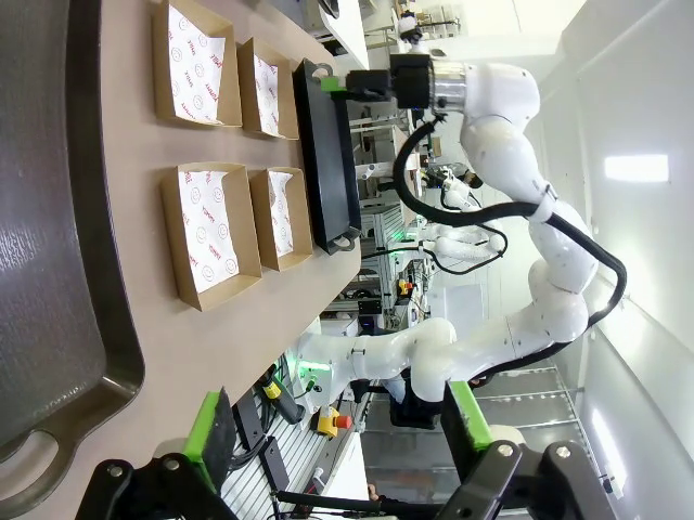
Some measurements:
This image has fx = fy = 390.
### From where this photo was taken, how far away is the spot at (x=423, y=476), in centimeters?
Its depth is about 351.7 cm.

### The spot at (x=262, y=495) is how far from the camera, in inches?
Around 29.2 in.

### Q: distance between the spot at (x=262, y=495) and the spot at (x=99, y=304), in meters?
The distance is about 0.672 m.

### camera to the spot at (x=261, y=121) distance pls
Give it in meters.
0.523 m or so.

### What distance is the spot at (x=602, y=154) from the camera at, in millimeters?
The depth is 3010 mm.

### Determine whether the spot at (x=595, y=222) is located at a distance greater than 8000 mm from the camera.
No

